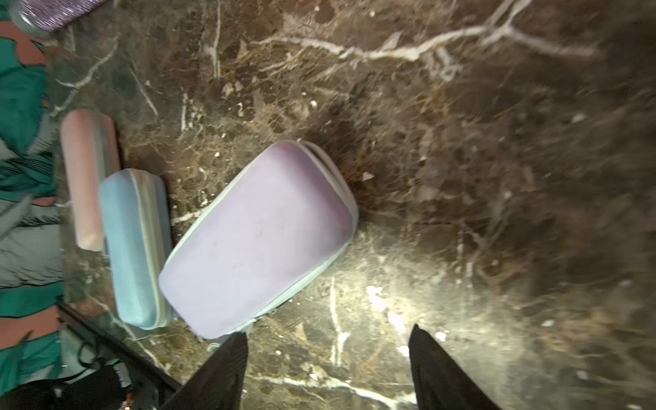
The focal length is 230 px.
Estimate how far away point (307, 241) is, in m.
0.137
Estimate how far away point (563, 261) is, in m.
0.123
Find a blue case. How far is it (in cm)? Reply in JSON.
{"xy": [133, 192], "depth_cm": 24.9}
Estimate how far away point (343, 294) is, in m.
0.184
